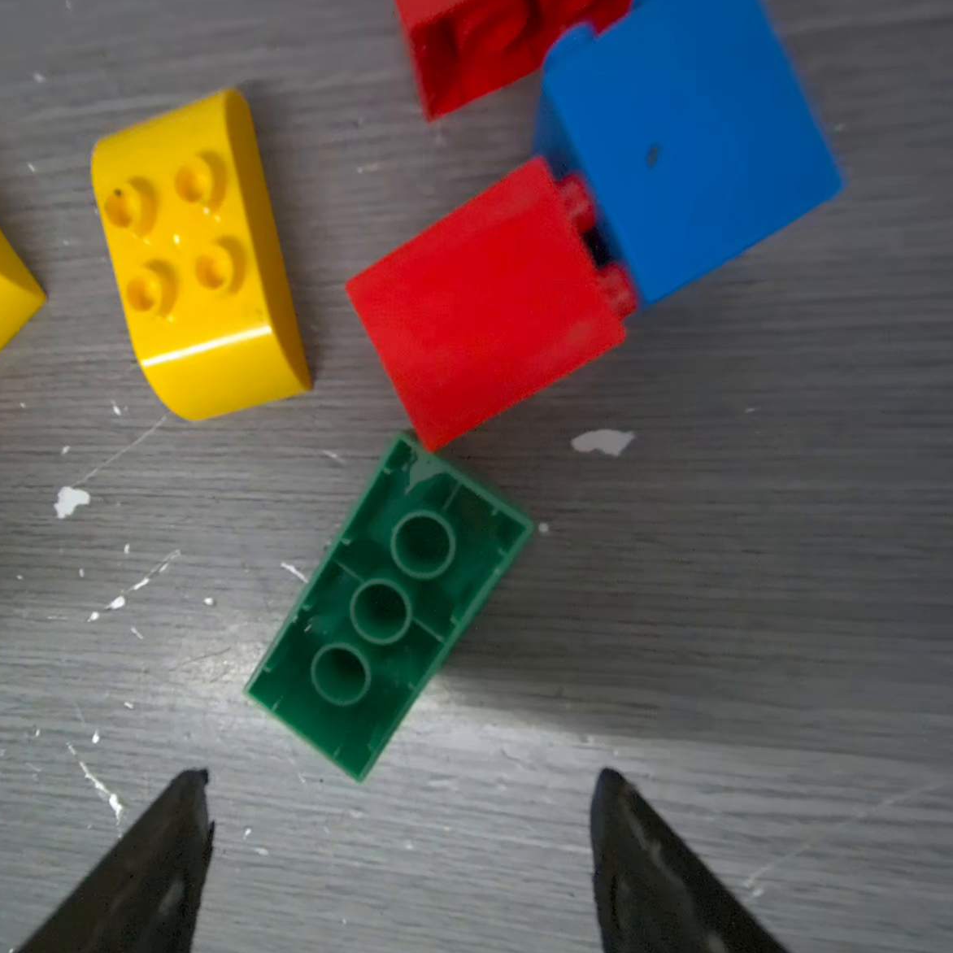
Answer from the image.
> What's the distance from the claw tips to the blue brick near x=676, y=115? Tell me briefly.
I'd put it at 112 millimeters.
> What's the distance from the claw tips to the green brick near x=432, y=535? Tell me briefly.
I'd put it at 45 millimeters.
